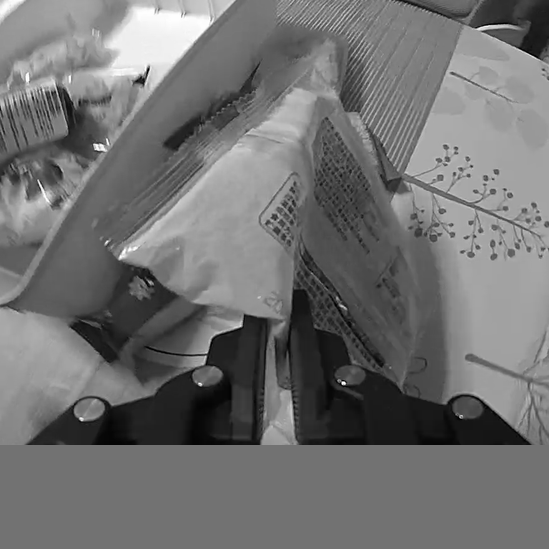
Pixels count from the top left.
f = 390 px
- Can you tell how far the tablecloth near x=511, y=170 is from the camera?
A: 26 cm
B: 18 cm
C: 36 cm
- A
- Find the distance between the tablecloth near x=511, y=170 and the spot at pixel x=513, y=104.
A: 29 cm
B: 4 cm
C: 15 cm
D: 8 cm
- D
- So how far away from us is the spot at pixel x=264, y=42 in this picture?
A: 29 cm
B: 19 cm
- A
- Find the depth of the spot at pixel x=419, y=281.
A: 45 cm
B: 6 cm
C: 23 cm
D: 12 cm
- C
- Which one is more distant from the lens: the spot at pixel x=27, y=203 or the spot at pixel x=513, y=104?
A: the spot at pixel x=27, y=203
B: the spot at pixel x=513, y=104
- B
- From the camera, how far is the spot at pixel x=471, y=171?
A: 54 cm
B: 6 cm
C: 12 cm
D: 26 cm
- D
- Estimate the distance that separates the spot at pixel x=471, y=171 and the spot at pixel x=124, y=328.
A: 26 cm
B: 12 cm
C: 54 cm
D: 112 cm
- A
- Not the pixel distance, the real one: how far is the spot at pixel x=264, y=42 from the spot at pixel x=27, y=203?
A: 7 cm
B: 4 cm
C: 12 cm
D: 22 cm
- D
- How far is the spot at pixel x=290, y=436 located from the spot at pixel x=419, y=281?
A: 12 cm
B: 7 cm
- A
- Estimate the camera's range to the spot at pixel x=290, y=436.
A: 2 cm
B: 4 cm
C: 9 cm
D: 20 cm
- D
